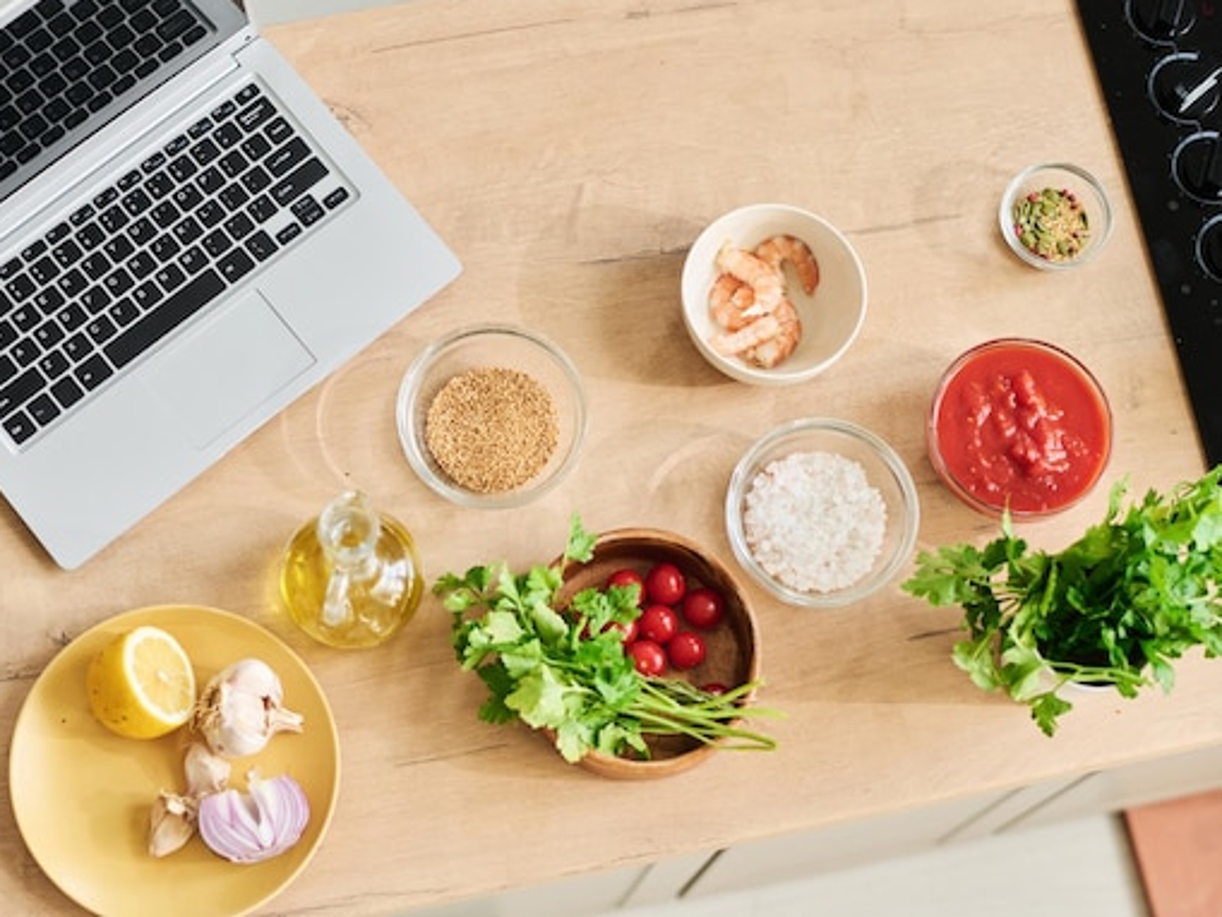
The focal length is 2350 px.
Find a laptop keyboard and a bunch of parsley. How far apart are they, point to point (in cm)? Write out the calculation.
Laptop keyboard: pixel (138, 260), depth ≈ 153.1 cm
Bunch of parsley: pixel (577, 663), depth ≈ 139.7 cm
Gap across the image ≈ 37.4 cm
Depth gap = 153.1 − 139.7 = 13.4 cm
Straight-line distance = √(gap across the image² + depth gap²) = √(37.4² + 13.4²) = 39.7 cm
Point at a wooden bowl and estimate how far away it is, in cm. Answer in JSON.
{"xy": [719, 639], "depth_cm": 148.4}
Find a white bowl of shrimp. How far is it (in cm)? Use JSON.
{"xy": [771, 294], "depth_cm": 152.8}
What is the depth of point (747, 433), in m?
1.525
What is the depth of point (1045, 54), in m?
1.613
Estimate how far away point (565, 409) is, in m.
1.527
